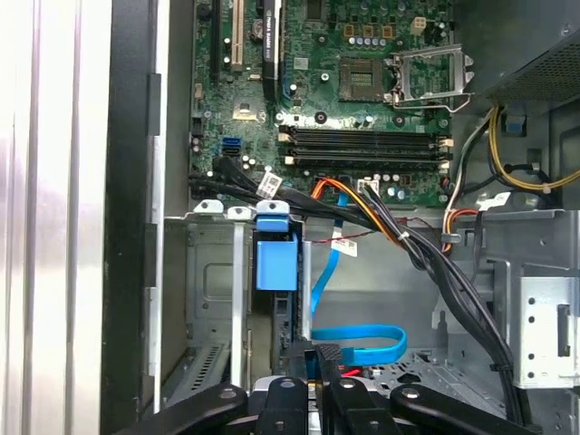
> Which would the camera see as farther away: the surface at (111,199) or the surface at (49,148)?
surface at (49,148)
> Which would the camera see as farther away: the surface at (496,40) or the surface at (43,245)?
surface at (43,245)
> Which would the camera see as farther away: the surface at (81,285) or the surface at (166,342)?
surface at (81,285)
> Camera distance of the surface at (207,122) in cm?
33.1
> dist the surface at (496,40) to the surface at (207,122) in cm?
25.1
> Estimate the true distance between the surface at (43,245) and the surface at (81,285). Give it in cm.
5.3
